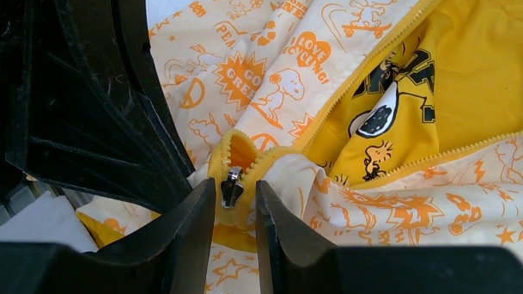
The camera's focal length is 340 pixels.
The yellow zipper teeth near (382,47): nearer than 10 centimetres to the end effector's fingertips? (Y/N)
N
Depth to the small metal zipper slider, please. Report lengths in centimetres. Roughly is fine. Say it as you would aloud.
Fifteen centimetres
